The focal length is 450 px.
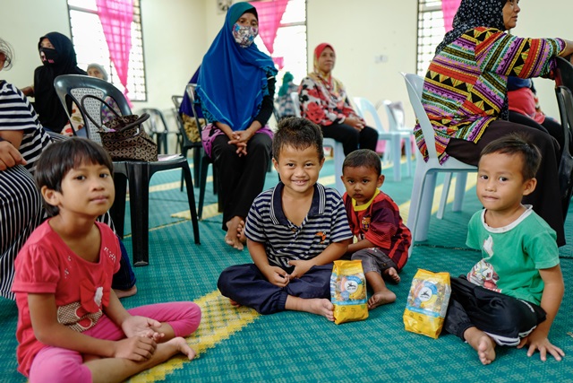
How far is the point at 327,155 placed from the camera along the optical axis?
7.16m

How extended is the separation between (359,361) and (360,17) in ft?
21.1

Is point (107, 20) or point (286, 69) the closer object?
point (107, 20)

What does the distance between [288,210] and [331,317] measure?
37cm

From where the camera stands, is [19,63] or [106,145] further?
[19,63]

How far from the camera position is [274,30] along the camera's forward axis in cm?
717

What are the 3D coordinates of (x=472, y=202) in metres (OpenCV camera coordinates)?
(1.34, 0.08, 3.23)

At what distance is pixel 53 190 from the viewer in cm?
99

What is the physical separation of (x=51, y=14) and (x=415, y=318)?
19.8ft

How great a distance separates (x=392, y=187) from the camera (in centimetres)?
394

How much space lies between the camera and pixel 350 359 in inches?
44.1

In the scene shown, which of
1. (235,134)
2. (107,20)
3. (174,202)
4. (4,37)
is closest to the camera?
(235,134)

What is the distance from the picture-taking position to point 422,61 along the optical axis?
6492 millimetres

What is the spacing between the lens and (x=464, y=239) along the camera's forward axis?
2.23m

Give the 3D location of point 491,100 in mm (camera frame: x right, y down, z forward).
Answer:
(818, -361, 1794)

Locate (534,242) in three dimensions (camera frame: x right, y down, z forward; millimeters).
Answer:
(624, 128, 1128)

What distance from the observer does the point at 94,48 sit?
6242mm

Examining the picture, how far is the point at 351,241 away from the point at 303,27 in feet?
20.6

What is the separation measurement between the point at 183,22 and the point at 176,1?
342 millimetres

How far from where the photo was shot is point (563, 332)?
1232 mm

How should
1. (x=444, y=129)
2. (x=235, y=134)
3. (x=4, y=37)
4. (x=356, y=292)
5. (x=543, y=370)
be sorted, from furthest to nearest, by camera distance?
(x=4, y=37) > (x=235, y=134) > (x=444, y=129) > (x=356, y=292) > (x=543, y=370)

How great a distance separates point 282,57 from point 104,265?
22.0 ft

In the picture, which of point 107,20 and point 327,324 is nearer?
point 327,324
